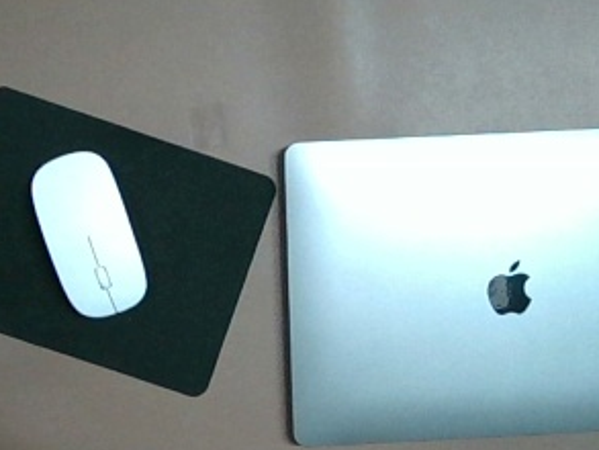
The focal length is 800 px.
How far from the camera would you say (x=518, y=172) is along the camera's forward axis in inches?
22.76

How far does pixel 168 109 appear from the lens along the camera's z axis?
543 mm

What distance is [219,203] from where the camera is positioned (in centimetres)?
54.9

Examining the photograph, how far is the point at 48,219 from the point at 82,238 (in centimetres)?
2.6

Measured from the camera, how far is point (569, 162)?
23.02 inches

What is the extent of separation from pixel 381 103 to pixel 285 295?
146 mm

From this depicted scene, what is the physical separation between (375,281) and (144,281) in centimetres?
15.9

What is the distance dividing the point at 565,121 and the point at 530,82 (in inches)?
1.43

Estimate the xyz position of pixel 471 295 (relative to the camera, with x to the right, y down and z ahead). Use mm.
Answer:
(116, 50, 573)

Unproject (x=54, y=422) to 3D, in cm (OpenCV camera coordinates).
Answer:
(-17.1, 13.8, 52.9)

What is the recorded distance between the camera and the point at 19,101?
0.525 m

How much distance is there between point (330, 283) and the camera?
555mm

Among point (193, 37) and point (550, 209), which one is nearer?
point (193, 37)

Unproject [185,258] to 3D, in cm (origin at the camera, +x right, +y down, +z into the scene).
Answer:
(-7.9, 2.3, 54.5)

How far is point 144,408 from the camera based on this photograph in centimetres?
54.0

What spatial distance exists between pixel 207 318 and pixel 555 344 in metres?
0.244

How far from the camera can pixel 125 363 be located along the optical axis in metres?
0.538

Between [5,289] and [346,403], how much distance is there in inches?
9.89

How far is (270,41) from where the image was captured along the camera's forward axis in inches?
21.85
